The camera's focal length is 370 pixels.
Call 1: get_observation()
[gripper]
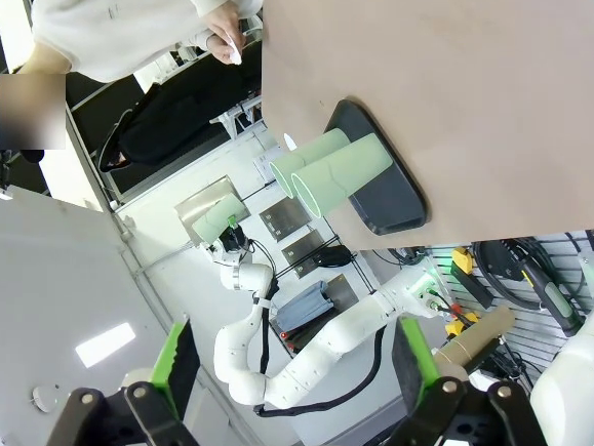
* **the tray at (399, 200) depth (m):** 0.68
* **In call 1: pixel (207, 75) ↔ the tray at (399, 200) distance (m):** 2.13
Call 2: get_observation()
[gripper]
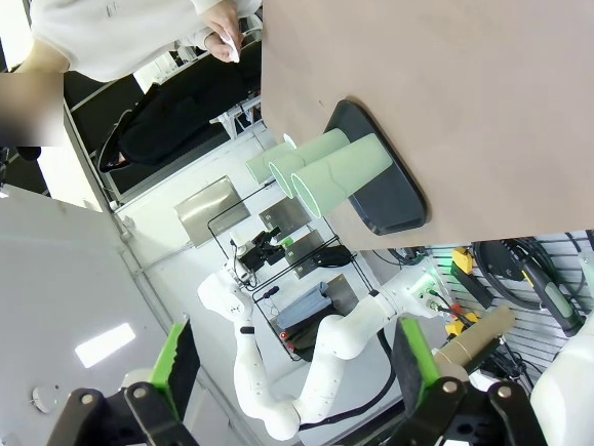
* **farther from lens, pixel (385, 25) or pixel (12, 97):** pixel (12, 97)
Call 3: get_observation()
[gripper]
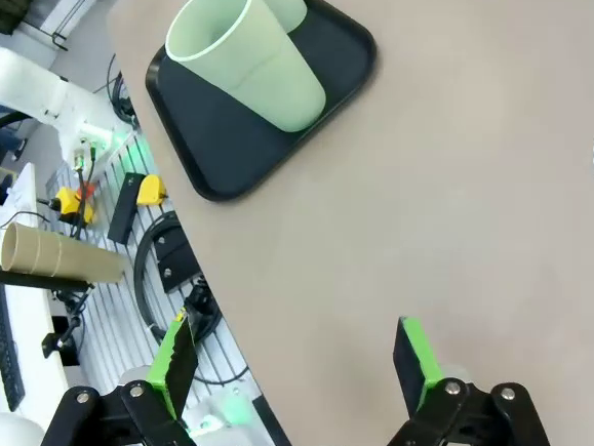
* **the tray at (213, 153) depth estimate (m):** 0.43
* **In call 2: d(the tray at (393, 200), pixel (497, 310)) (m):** 0.39
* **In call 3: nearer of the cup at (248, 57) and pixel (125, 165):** cup at (248, 57)
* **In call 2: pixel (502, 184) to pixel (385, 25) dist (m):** 0.24
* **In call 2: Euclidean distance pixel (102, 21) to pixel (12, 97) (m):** 0.27
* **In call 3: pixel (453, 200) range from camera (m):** 0.30
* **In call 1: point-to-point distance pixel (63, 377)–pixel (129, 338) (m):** 1.19
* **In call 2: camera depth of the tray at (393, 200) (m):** 0.70
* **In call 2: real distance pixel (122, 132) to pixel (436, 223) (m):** 2.42
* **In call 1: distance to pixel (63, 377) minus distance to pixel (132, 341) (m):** -1.20
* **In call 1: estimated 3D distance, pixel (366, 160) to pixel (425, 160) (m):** 0.10
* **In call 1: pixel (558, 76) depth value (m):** 0.24
